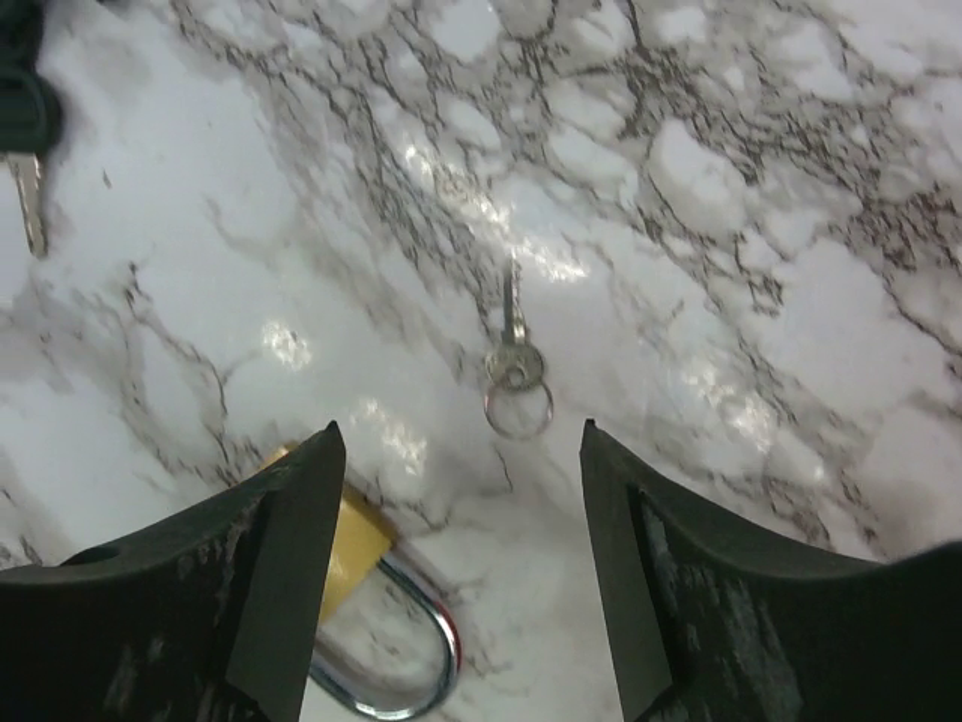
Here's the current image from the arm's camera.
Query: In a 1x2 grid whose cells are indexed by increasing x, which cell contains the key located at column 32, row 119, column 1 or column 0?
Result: column 0
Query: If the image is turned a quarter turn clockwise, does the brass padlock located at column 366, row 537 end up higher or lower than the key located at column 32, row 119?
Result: lower
